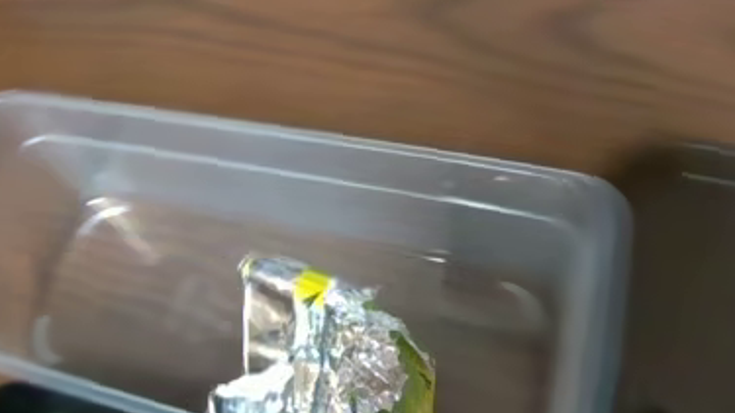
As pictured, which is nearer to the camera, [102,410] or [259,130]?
[259,130]

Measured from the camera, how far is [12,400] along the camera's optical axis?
31.4 cm

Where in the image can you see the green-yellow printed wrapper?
(326, 374)

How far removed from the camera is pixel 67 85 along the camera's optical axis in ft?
1.483

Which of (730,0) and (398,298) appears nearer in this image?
(398,298)

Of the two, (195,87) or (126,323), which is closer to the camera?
(126,323)

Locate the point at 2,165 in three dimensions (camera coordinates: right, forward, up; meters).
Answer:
(-0.193, 0.330, 0.022)

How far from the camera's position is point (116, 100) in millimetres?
439

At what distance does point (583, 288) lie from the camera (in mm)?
270

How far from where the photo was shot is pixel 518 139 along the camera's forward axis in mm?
379

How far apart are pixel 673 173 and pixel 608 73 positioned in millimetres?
76

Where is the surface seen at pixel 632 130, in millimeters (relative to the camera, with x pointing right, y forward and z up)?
(151, 370, 43)

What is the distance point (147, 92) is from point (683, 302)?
0.354 meters

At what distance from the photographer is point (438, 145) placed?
15.14 inches

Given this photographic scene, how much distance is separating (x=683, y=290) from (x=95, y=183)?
1.096 feet

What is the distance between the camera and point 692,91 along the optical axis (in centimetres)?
37.7

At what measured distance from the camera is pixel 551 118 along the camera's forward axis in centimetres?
38.2

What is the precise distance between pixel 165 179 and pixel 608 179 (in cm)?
24.7
